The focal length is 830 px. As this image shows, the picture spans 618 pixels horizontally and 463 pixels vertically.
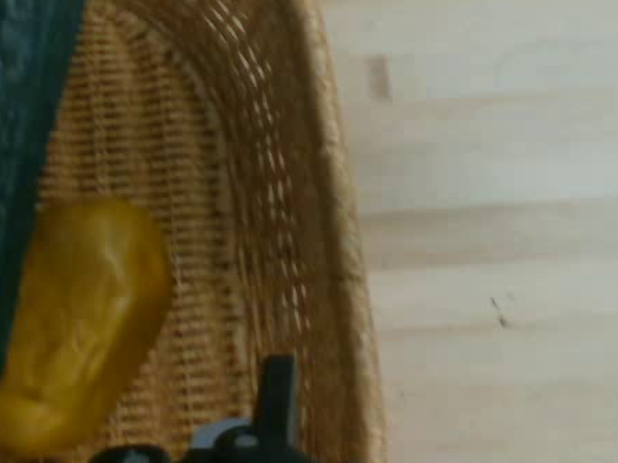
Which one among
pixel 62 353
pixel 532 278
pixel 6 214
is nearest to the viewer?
pixel 6 214

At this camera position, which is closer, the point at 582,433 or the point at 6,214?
the point at 6,214

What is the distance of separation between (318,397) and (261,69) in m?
0.130

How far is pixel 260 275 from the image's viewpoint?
338 millimetres

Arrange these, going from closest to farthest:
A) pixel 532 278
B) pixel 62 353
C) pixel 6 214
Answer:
pixel 6 214
pixel 62 353
pixel 532 278

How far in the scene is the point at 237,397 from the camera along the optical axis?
332 mm

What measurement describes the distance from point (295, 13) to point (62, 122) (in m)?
0.125

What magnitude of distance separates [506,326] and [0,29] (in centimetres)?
21.4

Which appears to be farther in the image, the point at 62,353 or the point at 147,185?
the point at 147,185

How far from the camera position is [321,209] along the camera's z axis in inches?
10.97

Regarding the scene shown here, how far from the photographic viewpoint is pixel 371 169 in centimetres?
35.5

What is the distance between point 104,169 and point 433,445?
0.176 meters

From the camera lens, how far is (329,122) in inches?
10.89

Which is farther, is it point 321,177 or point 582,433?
point 582,433

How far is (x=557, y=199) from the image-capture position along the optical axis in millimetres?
347

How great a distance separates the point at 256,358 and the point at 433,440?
7.6 centimetres

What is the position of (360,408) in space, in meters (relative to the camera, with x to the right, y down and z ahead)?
(0.016, 0.054, 0.256)

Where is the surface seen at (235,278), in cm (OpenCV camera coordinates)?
(-3.0, 1.9, 34.2)

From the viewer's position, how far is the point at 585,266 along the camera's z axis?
0.339 meters

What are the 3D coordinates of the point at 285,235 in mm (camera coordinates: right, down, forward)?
(-9, 2, 327)

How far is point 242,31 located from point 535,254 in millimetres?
150

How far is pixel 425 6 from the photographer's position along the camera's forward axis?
1.216ft

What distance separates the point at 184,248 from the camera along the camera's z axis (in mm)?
346
